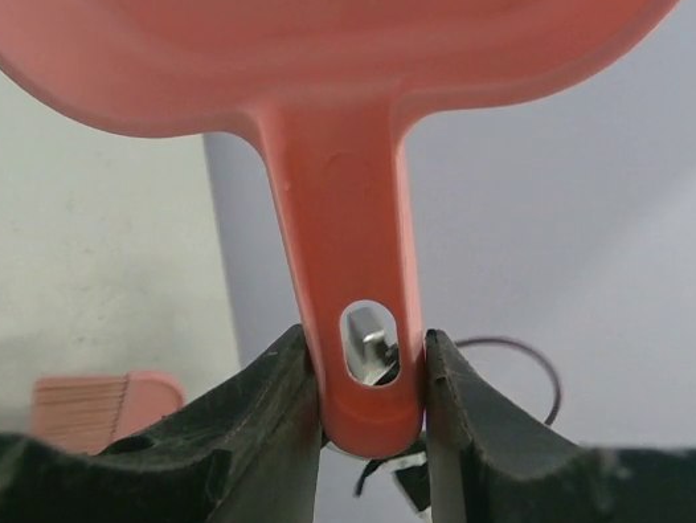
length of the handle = 76 millimeters
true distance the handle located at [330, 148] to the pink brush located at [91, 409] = 415 millimeters
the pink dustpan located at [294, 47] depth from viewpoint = 109 millimeters
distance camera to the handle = 107 millimeters
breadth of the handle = 25 millimeters
